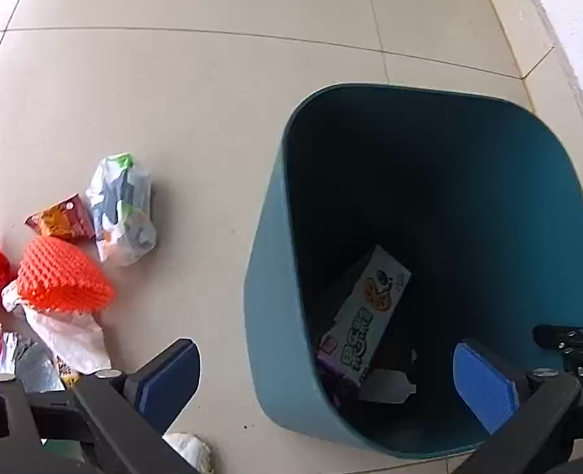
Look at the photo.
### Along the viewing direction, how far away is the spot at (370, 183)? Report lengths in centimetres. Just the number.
38.1

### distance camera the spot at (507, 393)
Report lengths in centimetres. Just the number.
9.7

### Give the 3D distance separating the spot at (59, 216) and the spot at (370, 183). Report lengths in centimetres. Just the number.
32.9

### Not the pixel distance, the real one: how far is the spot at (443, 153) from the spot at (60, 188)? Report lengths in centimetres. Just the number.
41.1

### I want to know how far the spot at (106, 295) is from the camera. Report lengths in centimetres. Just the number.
42.9

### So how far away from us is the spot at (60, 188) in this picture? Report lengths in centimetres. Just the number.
50.6

